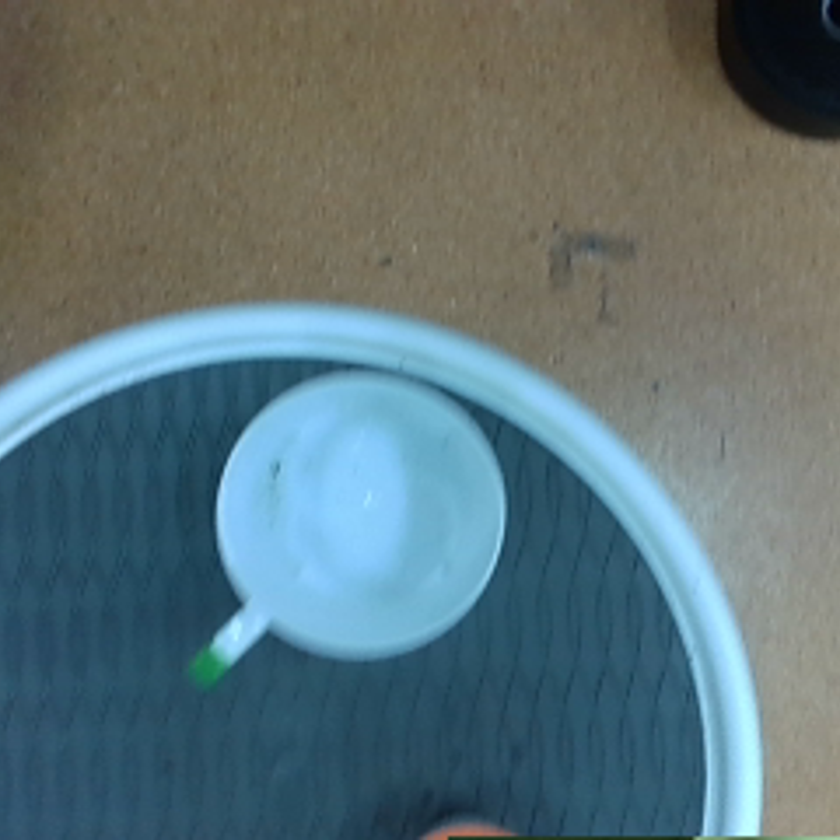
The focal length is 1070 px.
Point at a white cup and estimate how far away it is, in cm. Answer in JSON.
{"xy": [362, 512], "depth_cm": 33.8}
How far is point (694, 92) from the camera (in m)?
0.554
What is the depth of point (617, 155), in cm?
54.9
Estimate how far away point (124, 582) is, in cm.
34.6
